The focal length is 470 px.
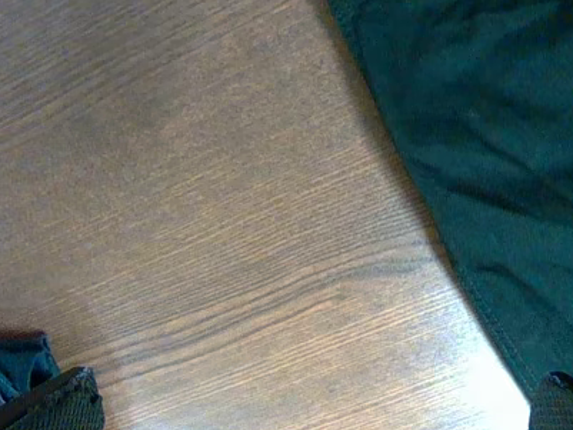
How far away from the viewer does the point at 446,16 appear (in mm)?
244

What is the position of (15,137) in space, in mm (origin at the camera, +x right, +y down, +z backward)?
(-170, -48, -302)

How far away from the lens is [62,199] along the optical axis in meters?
0.30

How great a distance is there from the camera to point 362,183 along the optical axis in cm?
27.3

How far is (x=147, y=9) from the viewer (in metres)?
0.28

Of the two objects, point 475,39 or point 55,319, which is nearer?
point 475,39

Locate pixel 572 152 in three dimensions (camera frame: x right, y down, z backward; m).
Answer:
(0.156, -0.034, -0.242)

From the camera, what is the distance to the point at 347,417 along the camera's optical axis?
0.968ft

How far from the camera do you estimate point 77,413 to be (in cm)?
8.8

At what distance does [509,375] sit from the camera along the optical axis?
276 mm

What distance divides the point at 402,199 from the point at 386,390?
0.402 ft

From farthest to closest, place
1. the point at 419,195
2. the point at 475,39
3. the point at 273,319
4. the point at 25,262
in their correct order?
1. the point at 25,262
2. the point at 273,319
3. the point at 419,195
4. the point at 475,39

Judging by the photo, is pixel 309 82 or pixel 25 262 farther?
pixel 25 262

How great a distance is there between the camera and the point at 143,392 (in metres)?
0.31

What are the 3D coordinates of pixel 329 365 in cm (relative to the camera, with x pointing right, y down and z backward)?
(2.8, 9.6, -29.2)

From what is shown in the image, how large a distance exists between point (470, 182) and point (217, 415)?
0.22 meters

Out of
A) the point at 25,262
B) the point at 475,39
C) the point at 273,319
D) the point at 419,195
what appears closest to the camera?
the point at 475,39

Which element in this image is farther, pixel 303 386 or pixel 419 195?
pixel 303 386

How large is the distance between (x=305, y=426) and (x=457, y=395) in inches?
3.96

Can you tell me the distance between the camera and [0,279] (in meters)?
0.32

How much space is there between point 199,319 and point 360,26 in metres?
0.20

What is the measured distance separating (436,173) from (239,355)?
0.17 m

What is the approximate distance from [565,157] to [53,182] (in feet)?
1.00
